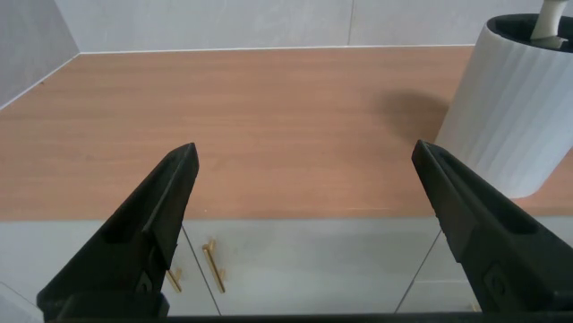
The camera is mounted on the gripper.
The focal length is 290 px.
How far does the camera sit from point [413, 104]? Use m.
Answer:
about 0.592 m
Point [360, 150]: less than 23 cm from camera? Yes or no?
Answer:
no
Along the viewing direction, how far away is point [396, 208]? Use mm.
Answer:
about 382 mm
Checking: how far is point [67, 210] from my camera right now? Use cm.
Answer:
about 38.7 cm
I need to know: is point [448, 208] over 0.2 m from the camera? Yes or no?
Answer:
no
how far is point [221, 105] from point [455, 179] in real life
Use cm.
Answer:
about 54.7 cm
